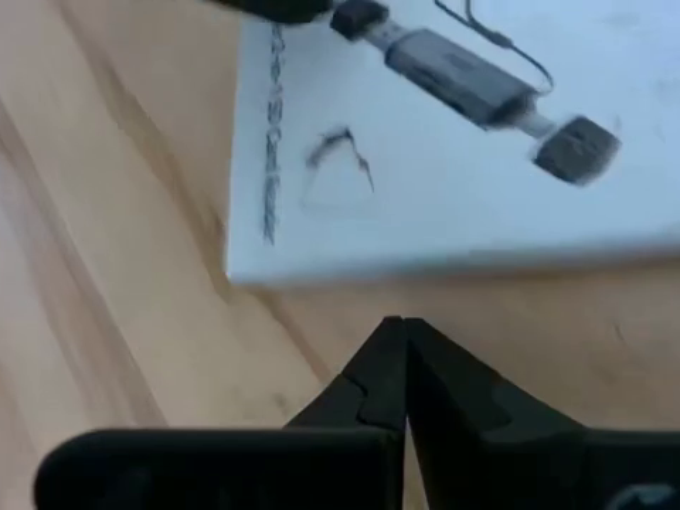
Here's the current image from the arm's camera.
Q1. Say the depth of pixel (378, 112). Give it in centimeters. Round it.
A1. Close to 11 centimeters.

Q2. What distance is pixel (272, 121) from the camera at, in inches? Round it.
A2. About 5 inches from the camera.

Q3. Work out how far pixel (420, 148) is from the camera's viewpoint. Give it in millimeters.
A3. Approximately 103 millimeters.

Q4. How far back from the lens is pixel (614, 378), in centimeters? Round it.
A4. Roughly 8 centimeters from the viewpoint.

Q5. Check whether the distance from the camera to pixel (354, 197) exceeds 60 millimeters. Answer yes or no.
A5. yes

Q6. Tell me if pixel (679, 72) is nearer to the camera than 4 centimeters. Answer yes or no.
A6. no

